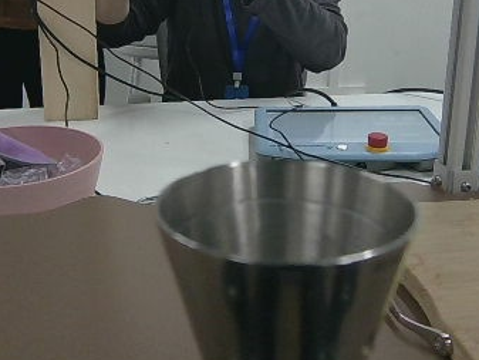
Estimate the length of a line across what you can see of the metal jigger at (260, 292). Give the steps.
True size ≈ 4.2 cm
Edges: (181, 292), (391, 292)
Size in the image = 391 − 181 = 210 px
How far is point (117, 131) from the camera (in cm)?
112.1
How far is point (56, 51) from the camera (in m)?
1.127
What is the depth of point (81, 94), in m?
1.159
